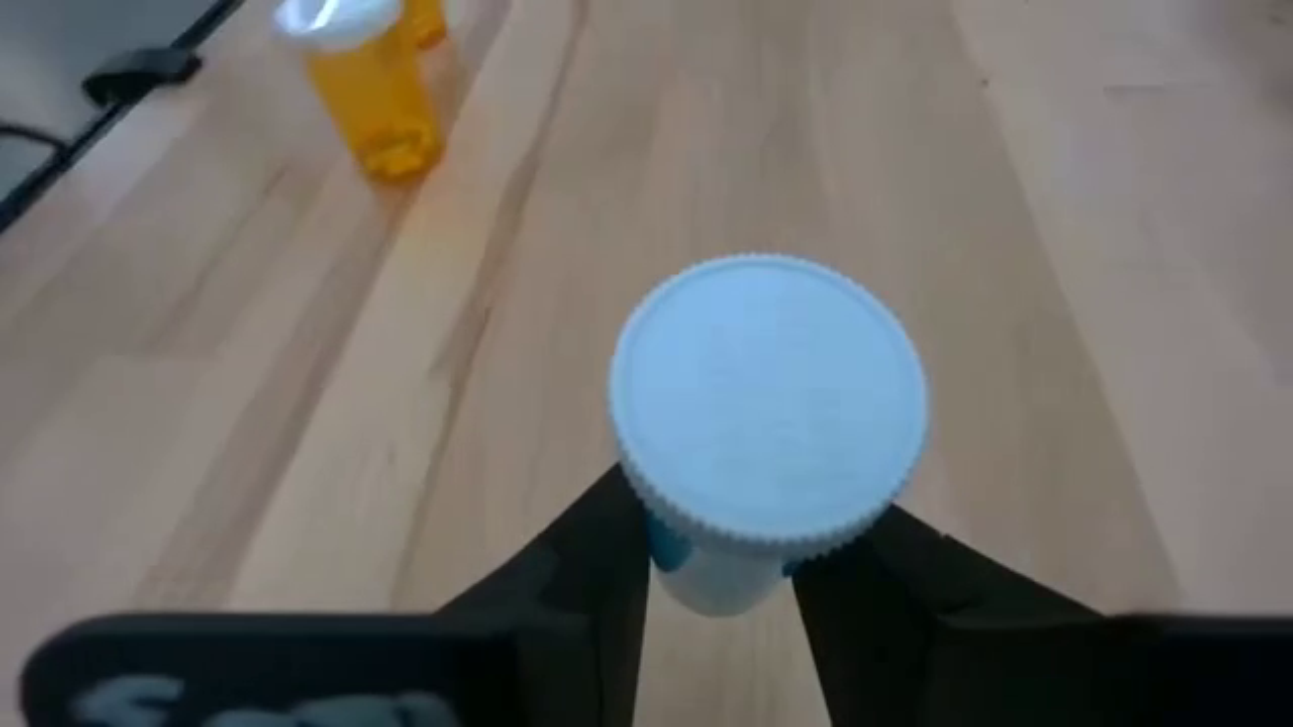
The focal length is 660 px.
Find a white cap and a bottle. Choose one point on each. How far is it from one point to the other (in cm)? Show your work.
White cap: pixel (770, 414), depth ≈ 5.2 cm
Bottle: pixel (378, 101), depth ≈ 25.2 cm
Difference in the image plane ≈ 15.6 cm
Depth difference = 25.2 - 5.2 = 20.0 cm
Straight-line distance = √(difference in the image plane² + depth difference²) = √(15.6² + 20.0²) = 25.4 cm
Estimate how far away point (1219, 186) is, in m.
0.23
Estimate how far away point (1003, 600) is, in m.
0.06
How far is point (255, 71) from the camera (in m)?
0.35
